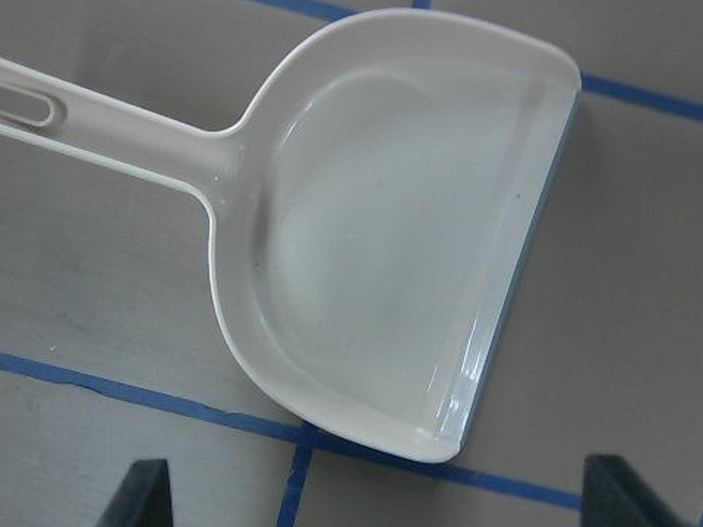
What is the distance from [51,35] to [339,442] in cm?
32.2

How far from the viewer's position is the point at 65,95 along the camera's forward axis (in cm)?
40.0

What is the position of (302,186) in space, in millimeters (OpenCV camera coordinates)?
(-31, -49, 436)

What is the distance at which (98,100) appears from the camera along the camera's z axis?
1.324 feet

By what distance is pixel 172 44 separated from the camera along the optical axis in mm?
425

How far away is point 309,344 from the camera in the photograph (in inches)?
17.97

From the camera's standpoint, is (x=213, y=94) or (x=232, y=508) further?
(x=232, y=508)

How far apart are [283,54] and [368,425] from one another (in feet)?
0.786

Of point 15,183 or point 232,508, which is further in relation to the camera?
point 232,508

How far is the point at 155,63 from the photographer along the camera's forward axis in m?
0.427

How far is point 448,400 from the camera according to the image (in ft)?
1.499

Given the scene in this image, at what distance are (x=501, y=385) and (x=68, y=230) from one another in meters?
0.305

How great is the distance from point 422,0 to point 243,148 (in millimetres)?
140

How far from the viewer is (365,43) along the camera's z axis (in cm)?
42.5

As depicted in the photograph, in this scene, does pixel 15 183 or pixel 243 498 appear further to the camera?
pixel 243 498

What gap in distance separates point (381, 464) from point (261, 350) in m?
0.117

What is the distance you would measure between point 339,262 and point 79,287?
0.173 metres

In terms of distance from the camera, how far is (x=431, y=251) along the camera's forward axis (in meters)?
0.443

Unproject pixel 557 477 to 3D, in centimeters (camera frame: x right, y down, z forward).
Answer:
(14.2, 14.9, 47.3)

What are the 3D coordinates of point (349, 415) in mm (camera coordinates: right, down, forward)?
(-1, 99, 443)

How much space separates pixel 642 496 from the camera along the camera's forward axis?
0.122 meters
